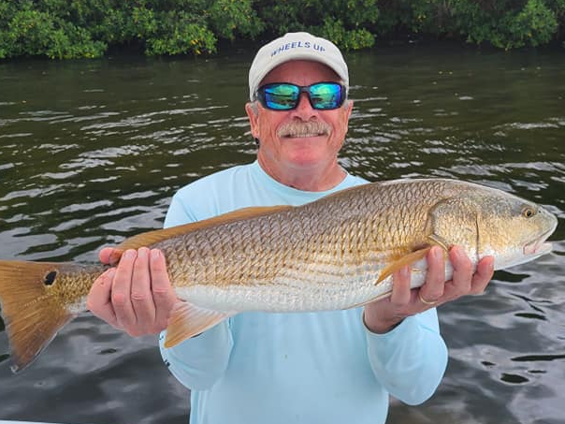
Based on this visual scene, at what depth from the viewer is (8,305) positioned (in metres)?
2.39

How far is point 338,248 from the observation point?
2.29m

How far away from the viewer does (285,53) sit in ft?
8.09

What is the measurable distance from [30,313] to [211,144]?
36.9 feet

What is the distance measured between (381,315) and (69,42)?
3200 cm

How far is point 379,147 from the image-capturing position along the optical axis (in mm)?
13075

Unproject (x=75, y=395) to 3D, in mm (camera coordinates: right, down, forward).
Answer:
(-1772, 1568, 5267)

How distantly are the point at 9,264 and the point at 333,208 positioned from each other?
4.17 ft

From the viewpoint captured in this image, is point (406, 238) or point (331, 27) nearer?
point (406, 238)

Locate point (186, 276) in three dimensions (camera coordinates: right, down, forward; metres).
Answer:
(-0.35, 0.24, 2.30)

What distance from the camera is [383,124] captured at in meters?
15.4

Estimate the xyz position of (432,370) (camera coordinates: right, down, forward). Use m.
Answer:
(0.54, 0.57, 2.23)

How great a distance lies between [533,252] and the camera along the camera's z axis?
8.23ft

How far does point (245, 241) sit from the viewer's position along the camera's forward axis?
230 centimetres

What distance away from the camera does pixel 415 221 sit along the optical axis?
2351 mm

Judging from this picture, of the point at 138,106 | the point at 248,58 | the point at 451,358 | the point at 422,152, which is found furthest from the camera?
the point at 248,58

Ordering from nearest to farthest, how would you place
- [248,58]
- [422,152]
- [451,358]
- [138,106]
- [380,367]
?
1. [380,367]
2. [451,358]
3. [422,152]
4. [138,106]
5. [248,58]

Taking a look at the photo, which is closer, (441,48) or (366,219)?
(366,219)

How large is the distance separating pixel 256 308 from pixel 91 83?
2174 cm

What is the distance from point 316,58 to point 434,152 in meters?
10.6

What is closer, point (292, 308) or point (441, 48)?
point (292, 308)

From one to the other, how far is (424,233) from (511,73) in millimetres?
23284

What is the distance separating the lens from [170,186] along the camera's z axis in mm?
10536
